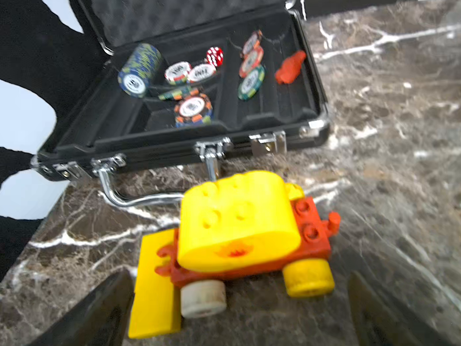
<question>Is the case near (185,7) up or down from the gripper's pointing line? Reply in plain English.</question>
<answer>To aim directly at the case near (185,7), the end effector must shift, in its own frame, up.</answer>
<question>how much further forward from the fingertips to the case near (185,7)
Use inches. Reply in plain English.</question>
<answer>Ignoring sideways offset, the case near (185,7) is ahead of the fingertips along the gripper's axis by 12 in.</answer>
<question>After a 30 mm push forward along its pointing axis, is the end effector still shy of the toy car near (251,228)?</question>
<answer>no</answer>
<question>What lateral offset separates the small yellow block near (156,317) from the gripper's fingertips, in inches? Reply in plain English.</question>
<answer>The left/right gap between the gripper fingers and the small yellow block near (156,317) measures 2 in to the left.</answer>
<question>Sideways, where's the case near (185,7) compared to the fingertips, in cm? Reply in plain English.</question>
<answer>The horizontal offset in the image from the tool tip to the case near (185,7) is 7 cm to the left.</answer>
